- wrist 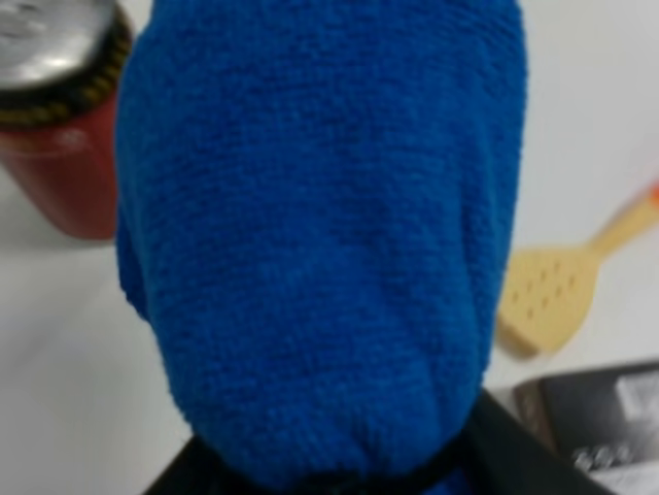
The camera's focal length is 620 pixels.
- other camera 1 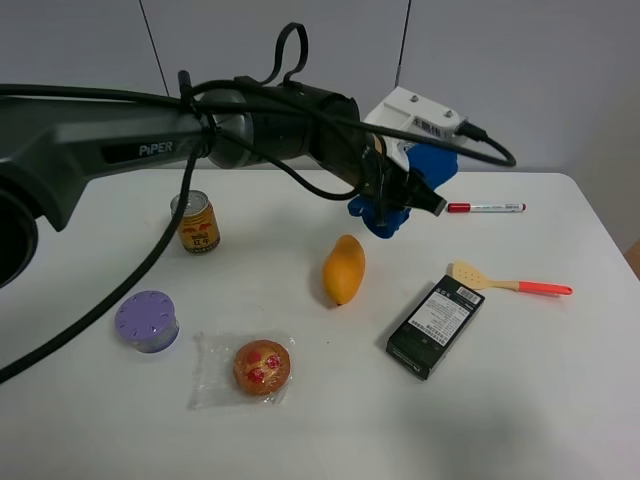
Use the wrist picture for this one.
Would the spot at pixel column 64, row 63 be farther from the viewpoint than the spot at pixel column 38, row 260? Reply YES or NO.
NO

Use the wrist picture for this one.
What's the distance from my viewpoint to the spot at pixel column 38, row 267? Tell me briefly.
29.7 cm, roughly.

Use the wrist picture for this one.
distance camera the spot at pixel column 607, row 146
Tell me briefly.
Close to 36.5 cm.

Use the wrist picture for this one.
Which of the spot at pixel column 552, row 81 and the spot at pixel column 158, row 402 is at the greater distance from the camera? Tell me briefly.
The spot at pixel column 552, row 81, by depth.

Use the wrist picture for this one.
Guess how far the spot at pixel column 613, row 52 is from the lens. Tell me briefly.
Close to 40.0 cm.

